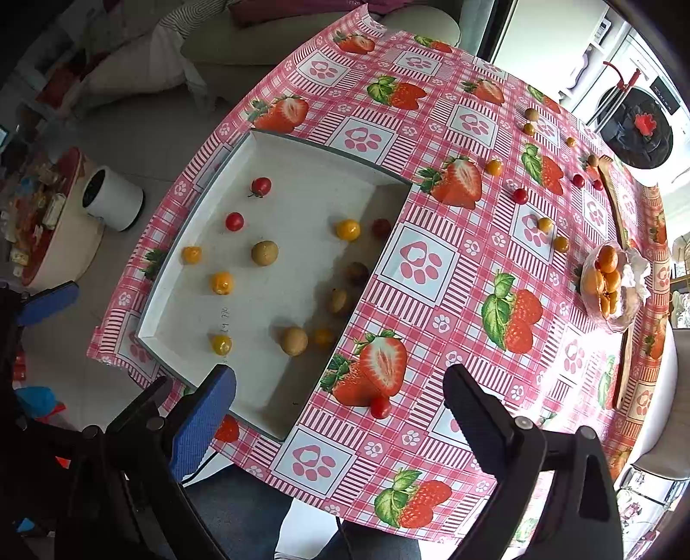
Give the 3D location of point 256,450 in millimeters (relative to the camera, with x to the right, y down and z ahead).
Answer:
(-91, 174, 249)

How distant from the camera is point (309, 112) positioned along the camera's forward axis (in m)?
0.311

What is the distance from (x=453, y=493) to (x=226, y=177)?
0.470m

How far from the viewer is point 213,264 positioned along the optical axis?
279 millimetres

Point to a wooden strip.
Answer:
(625,370)

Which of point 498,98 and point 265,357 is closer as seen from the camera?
point 265,357

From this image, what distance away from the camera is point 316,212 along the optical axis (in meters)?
0.281

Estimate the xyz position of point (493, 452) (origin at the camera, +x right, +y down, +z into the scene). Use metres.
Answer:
(0.050, 0.051, 0.064)

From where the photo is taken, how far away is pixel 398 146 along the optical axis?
0.295 metres

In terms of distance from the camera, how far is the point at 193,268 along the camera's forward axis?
280mm

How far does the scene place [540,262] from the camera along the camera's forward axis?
0.261 m

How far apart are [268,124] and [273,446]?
1.329 ft

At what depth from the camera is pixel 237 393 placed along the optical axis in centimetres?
25.7

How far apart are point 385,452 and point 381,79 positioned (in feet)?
1.701

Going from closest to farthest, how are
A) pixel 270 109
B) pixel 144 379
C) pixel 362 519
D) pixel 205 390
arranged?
pixel 205 390 → pixel 362 519 → pixel 144 379 → pixel 270 109

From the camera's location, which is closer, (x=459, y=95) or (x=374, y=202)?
(x=374, y=202)

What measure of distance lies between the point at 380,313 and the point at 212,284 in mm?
176

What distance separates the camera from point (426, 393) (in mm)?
250

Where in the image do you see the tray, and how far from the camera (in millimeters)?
[301,413], 223 millimeters

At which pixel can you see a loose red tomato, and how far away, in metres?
[380, 407], 0.234 metres
